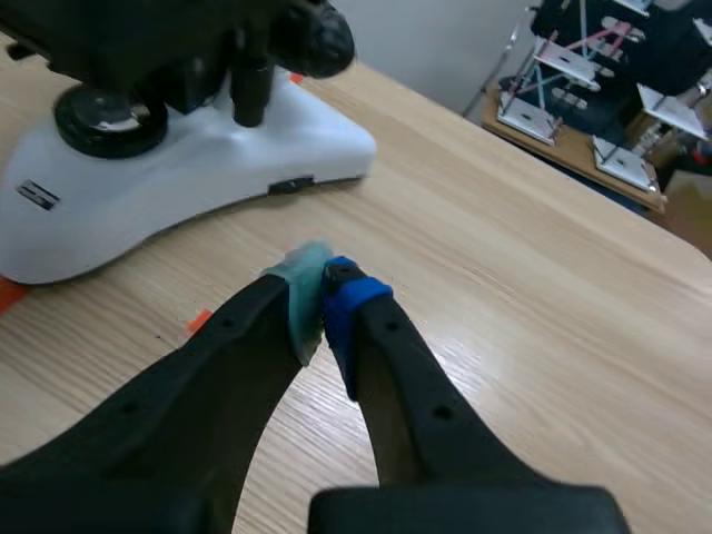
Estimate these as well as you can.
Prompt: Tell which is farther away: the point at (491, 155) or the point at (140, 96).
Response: The point at (491, 155).

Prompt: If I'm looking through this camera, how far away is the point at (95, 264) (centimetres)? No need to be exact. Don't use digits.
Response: Twenty-eight centimetres.

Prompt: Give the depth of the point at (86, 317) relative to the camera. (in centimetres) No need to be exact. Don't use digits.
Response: Twenty-eight centimetres.

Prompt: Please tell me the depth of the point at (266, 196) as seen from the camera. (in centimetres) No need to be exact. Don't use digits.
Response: Thirty-seven centimetres.

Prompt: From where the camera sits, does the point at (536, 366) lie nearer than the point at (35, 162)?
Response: Nope.

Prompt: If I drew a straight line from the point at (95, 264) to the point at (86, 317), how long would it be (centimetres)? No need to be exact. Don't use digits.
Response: Three centimetres.

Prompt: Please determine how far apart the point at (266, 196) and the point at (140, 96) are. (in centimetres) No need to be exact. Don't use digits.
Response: Twelve centimetres.

